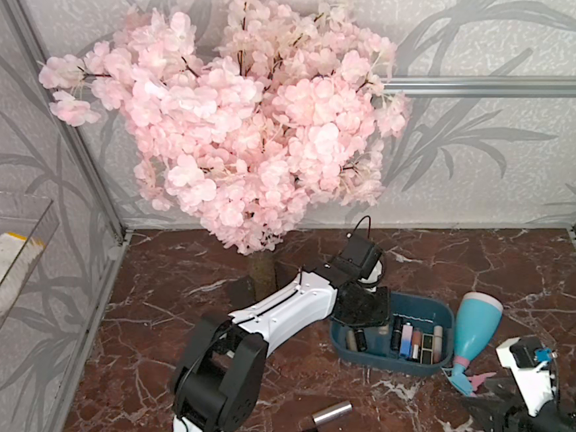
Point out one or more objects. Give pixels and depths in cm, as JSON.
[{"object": "silver mascara cap", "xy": [340, 410], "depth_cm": 91.0}, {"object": "pink cherry blossom tree", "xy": [252, 121], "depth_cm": 68.0}]
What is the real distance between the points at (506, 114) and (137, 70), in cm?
80.6
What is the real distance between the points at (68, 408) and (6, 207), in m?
0.395
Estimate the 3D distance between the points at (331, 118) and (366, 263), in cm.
25.8
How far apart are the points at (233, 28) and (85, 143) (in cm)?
47.8
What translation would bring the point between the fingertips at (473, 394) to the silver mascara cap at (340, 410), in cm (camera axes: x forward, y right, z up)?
20.6, -18.7, -8.3
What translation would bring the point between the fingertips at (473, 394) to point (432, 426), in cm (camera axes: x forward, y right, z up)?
20.5, -1.4, -11.3
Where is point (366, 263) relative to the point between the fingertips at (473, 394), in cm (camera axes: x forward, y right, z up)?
11.1, -14.6, 19.0
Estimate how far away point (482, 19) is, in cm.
88.8
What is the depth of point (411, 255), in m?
1.176
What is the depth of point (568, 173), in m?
1.160
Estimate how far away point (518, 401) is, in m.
0.605
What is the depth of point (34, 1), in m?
0.850
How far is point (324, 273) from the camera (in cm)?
73.9
